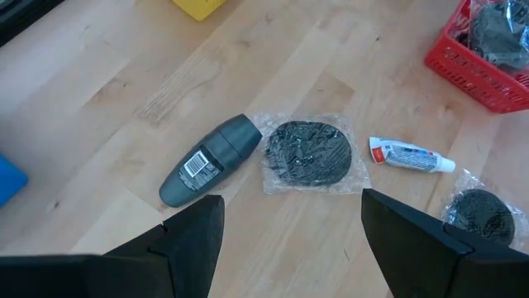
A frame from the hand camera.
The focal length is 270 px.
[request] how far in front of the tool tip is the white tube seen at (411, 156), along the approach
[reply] 188mm
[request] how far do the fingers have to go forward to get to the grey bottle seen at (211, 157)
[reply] 137mm
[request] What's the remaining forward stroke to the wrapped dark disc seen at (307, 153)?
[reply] 184mm
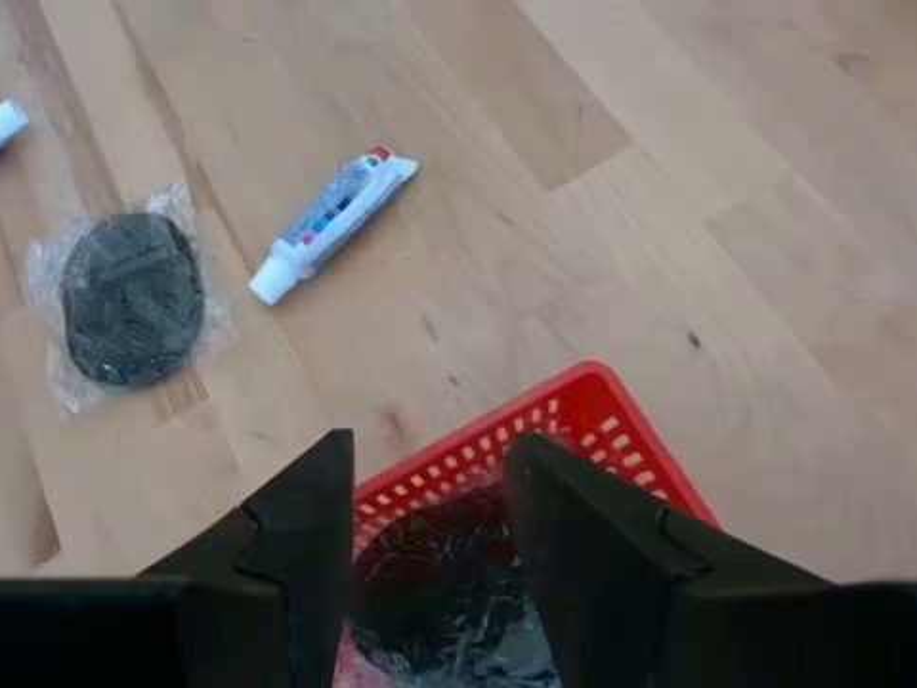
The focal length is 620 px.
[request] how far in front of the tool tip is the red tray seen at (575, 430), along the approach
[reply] 118mm
